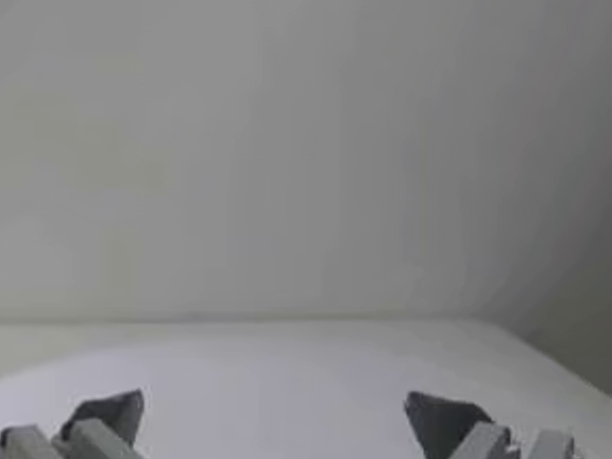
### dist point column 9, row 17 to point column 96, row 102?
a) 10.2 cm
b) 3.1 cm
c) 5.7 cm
a) 10.2 cm

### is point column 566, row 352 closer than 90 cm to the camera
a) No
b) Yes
b) Yes

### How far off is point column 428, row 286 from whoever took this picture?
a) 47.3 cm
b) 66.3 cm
b) 66.3 cm

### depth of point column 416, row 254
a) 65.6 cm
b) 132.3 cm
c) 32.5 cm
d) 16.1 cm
a) 65.6 cm

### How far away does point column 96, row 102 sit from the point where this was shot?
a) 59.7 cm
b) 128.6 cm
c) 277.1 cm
a) 59.7 cm

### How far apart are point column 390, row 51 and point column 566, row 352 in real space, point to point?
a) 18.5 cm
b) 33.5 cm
b) 33.5 cm

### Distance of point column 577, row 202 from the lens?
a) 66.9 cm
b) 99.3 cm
a) 66.9 cm

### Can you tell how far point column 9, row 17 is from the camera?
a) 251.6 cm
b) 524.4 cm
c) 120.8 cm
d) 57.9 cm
d) 57.9 cm

